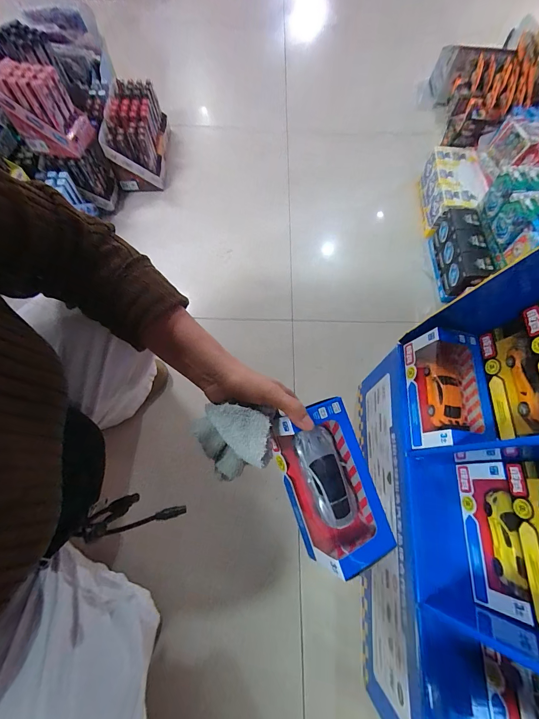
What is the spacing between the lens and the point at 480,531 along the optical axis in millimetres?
432

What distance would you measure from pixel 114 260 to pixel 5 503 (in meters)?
0.226

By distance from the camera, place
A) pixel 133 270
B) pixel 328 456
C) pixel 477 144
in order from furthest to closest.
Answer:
1. pixel 477 144
2. pixel 328 456
3. pixel 133 270

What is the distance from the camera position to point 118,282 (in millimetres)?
318

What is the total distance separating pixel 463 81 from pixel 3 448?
1569 millimetres

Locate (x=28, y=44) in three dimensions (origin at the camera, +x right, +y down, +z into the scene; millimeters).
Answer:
(-629, -827, 788)

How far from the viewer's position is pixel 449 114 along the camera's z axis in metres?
1.108

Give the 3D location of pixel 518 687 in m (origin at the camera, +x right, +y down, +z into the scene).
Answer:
(0.281, 0.367, 0.377)

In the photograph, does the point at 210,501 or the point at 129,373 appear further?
the point at 210,501

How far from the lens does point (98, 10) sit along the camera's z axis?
1537mm

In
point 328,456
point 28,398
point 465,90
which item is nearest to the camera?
point 28,398

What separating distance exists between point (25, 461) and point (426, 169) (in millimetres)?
1174

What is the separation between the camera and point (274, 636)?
58.5 centimetres

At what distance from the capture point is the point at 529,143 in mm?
737

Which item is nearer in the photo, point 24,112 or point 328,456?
point 328,456

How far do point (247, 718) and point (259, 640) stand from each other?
10.7 cm

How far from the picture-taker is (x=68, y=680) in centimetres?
27.7

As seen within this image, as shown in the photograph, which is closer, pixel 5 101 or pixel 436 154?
pixel 5 101

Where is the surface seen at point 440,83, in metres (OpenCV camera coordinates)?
(0.597, -0.967, 1.064)

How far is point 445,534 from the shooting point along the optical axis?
1.499 ft

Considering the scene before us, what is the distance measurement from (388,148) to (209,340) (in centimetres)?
138.8

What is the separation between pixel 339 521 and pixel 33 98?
1.086m

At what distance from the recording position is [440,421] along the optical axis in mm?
458
